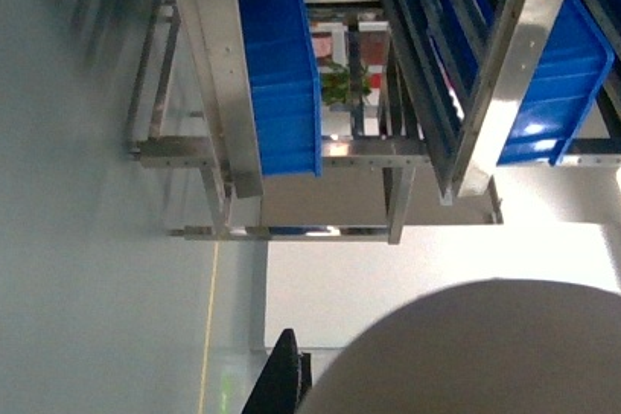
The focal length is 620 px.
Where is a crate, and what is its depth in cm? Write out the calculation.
Pixel: (282, 69)
Edge pixels: (249, 84), (319, 75)
Size in pixels = sqrt((319 - 249)^2 + (84 - 75)^2) = 71 px
Real size: about 14.1 cm
Depth = focal length * real size / size in pixels = 620 * 14.1 / 71 = 123.1 cm
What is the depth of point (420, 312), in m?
0.099
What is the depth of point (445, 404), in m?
0.085
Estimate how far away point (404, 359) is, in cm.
9.2
